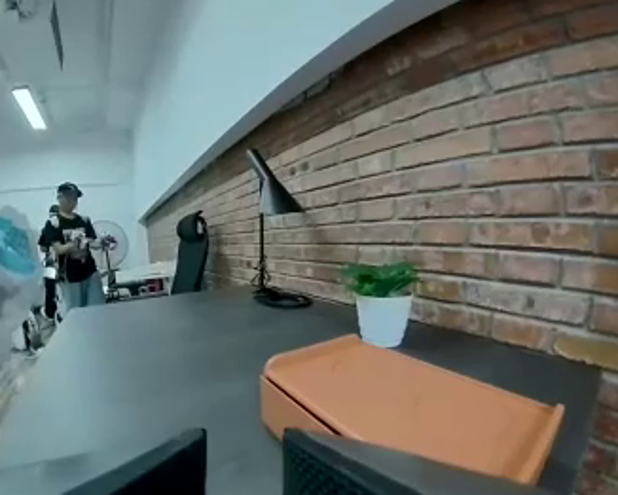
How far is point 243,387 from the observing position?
0.378 metres

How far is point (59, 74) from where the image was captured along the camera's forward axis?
238.9 centimetres

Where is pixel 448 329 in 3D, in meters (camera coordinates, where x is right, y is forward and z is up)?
(0.319, 0.626, -0.174)

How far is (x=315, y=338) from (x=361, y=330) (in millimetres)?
97

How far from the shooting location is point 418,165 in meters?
0.687

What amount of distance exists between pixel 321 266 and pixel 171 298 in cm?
60.4

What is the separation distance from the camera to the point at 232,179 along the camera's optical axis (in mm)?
1505

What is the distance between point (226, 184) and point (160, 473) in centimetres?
162.6

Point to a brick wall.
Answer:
(524,124)

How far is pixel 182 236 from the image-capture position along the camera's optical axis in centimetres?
172.6

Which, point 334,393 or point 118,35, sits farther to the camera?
point 118,35

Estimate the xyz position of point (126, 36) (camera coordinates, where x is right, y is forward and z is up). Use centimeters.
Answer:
(-171.2, 225.9, 227.0)

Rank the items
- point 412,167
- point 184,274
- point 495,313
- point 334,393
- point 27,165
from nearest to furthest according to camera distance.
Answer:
point 334,393 < point 495,313 < point 412,167 < point 184,274 < point 27,165

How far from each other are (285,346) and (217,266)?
1.362m

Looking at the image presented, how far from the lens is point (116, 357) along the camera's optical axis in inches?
17.57

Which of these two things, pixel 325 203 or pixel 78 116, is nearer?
pixel 325 203

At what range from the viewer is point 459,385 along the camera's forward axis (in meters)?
0.246

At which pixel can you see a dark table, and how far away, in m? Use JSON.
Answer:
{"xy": [143, 355], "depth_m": 0.469}

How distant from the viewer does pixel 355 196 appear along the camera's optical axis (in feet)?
2.777
